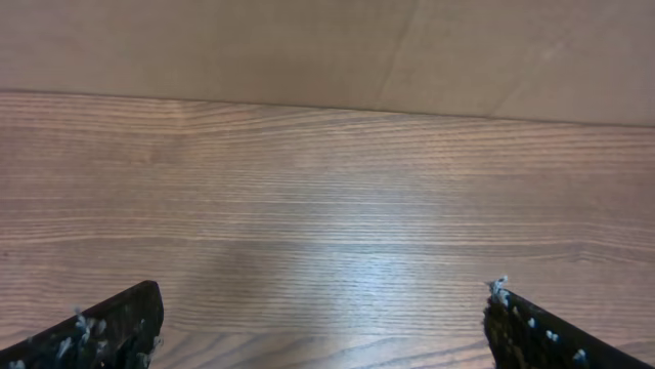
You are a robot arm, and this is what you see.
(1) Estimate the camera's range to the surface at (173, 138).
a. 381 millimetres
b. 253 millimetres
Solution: a. 381 millimetres
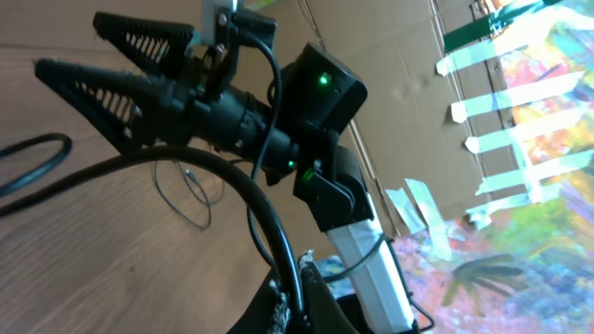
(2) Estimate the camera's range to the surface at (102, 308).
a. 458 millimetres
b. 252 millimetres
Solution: a. 458 millimetres
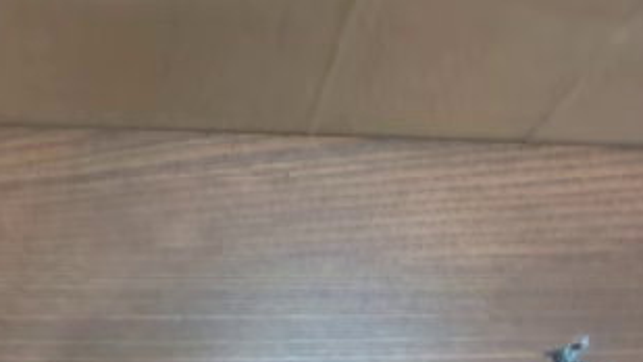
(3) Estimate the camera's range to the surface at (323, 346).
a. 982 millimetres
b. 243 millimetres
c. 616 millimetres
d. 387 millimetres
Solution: d. 387 millimetres
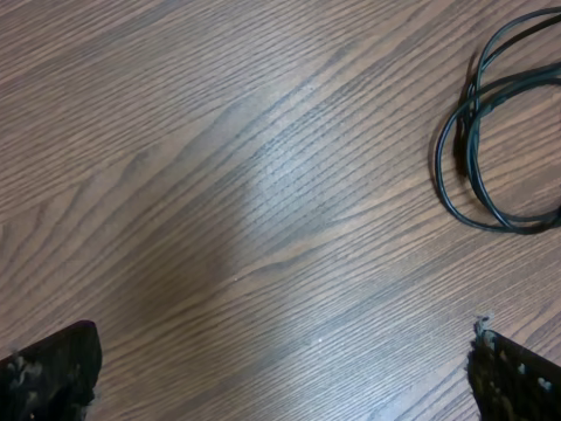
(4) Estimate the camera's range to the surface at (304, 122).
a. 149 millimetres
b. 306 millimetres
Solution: b. 306 millimetres
